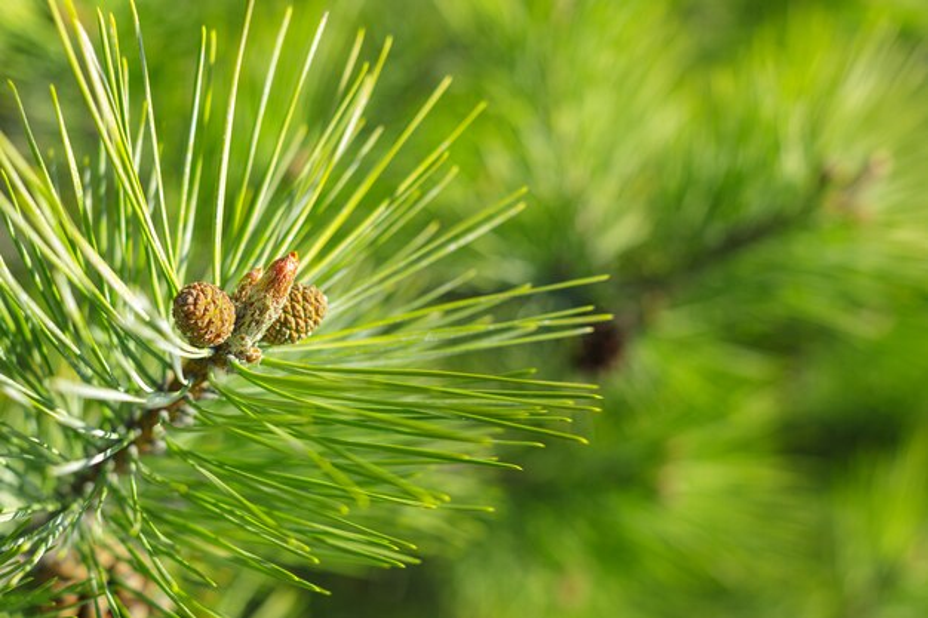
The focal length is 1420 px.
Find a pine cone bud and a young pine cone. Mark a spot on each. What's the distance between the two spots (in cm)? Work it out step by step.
Pine cone bud: at (260, 306), depth ≈ 39.0 cm
Young pine cone: at (203, 314), depth ≈ 38.4 cm
Difference across the image ≈ 1.4 cm
Depth difference = 39.0 − 38.4 = 0.6 cm
Total distance = √(difference across the image² + depth difference²) = √(1.4² + 0.6²) = 1.5 cm
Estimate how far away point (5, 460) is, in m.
0.424
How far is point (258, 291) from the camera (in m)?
0.391
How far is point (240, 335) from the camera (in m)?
0.399
